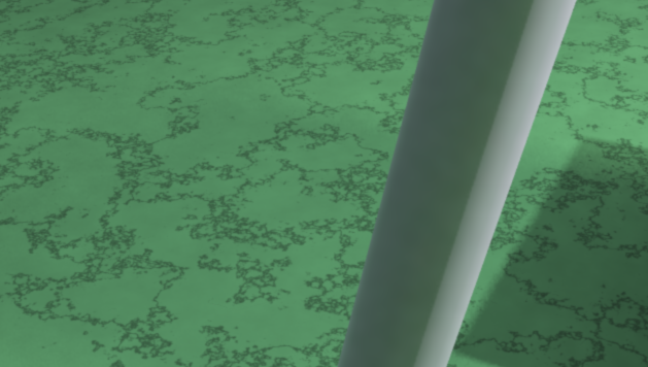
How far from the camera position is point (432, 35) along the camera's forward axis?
1.102 feet

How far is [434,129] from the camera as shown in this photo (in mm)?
344

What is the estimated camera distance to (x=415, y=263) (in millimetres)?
374

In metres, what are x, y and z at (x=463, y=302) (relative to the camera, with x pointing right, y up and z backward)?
(0.057, -0.049, -0.392)

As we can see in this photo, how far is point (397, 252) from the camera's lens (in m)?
0.38

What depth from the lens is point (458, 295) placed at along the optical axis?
385 mm

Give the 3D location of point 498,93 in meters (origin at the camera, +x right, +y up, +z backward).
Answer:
(0.060, 0.031, -0.329)

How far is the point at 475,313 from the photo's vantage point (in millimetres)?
750

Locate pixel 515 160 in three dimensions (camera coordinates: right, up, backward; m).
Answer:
(0.071, 0.009, -0.355)

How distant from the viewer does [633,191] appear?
910 mm

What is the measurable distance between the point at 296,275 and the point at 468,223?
0.45 meters

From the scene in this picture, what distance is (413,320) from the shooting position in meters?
0.39

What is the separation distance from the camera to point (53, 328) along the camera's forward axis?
743 millimetres
